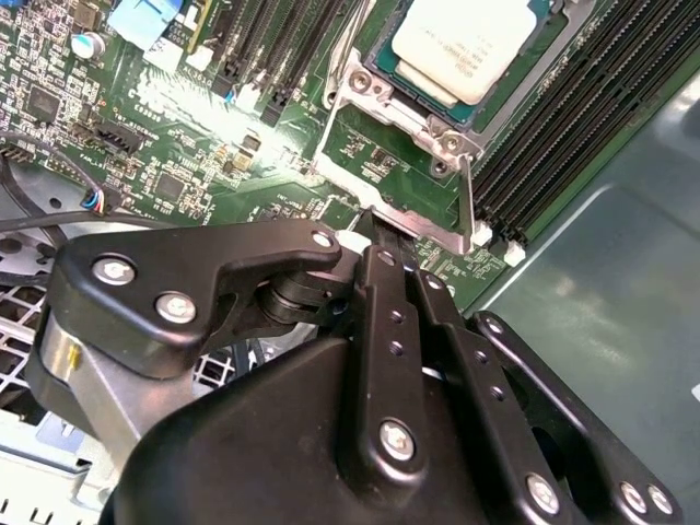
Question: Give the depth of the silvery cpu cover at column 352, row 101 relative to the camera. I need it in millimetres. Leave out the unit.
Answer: 177

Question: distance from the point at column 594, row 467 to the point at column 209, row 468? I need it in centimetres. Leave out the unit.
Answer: 7.4

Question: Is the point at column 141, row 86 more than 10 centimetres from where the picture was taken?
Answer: Yes.

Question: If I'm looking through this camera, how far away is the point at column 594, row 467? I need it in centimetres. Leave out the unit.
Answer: 8.4

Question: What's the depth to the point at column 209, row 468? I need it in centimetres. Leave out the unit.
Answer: 5.2

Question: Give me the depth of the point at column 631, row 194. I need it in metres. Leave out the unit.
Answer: 0.177

